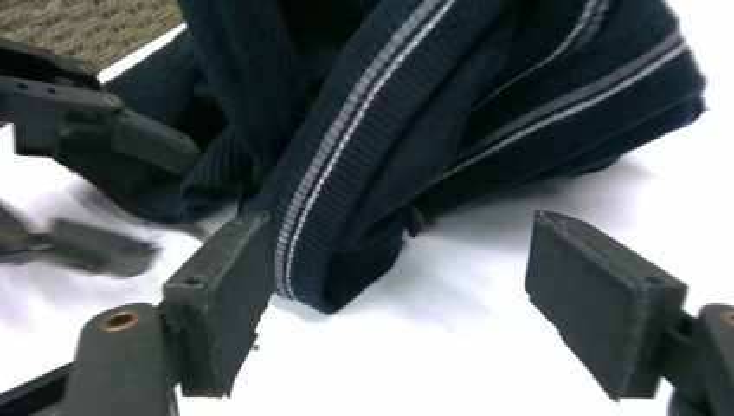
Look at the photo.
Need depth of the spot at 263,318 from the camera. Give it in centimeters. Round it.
approximately 17 cm
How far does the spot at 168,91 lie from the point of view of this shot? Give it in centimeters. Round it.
approximately 21 cm
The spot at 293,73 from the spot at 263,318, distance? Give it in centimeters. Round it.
approximately 11 cm
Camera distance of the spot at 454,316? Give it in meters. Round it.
approximately 0.15 m
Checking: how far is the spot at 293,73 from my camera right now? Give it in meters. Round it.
approximately 0.15 m
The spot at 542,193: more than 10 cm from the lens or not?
yes
